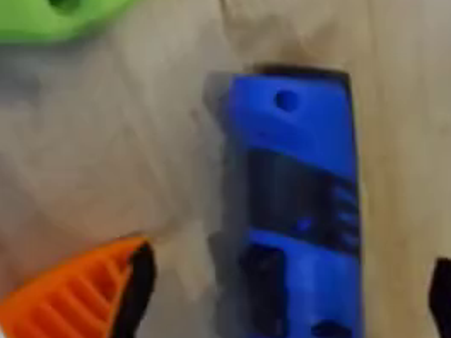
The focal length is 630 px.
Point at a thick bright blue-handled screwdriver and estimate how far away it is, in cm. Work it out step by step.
Location: (296, 285)
Edge pixels: (241, 312), (361, 306)
Span in pixels = sqrt((361 - 241)^2 + (312 - 306)^2) = 120 px
Real span: about 4.2 cm
Depth = focal length * real span / span in pixels = 630 * 4.2 / 120 = 22.1 cm
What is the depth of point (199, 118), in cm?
20.1
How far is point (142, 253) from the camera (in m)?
0.193
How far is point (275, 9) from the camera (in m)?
0.208
